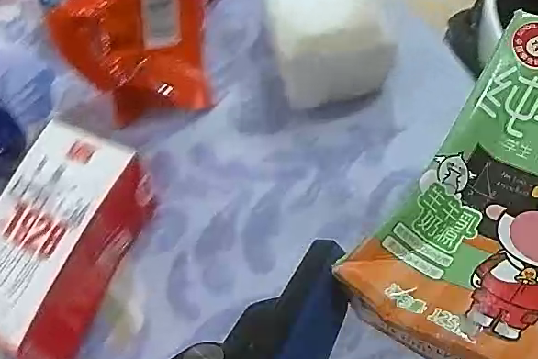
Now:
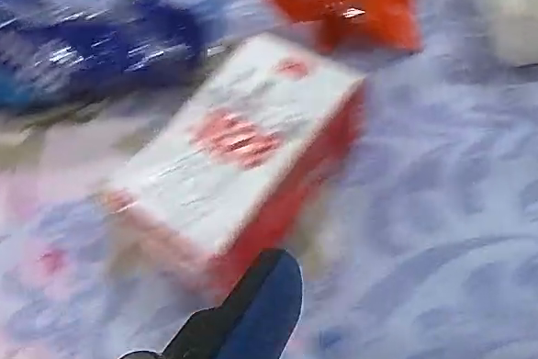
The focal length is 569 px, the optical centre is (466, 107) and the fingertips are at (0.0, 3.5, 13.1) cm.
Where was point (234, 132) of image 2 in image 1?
[32, 223]
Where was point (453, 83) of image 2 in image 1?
[248, 134]
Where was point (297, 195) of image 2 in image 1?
[96, 272]
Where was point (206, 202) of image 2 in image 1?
[13, 293]
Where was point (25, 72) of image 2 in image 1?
out of view
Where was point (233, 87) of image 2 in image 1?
[33, 178]
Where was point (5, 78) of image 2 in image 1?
out of view
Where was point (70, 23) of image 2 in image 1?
out of view
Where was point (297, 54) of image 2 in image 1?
[83, 137]
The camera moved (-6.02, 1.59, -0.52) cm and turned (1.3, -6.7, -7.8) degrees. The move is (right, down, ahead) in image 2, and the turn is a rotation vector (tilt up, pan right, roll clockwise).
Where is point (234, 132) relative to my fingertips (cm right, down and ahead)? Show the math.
In image 1: (32, 223)
Lens distortion: too large to triangulate
Estimated depth ≈ 16.9 cm
Right of the camera ≈ -7.3 cm
Down from the camera ≈ 0.8 cm
Offset = (right, down, depth) − fingertips = (-7.3, 0.8, 16.9) − (0.0, 3.5, 13.1) = (-7.3, -2.7, 3.8) cm
Between the fingers? no
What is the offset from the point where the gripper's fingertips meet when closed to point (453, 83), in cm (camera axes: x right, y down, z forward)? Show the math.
In image 1: (248, 134)
Lens distortion: too large to triangulate
Estimated depth ≈ 24.0 cm
Right of the camera = (x − centre x) × depth / focal length = (453 − 466) × 24.0 / 569 = -0.5 cm
Down from the camera = (y − centre y) × depth / focal length = (83 − 107) × 24.0 / 569 = -1.0 cm
Offset = (right, down, depth) − fingertips = (-0.5, -1.0, 24.0) − (0.0, 3.5, 13.1) = (-0.5, -4.5, 10.9) cm
Between the fingers? no
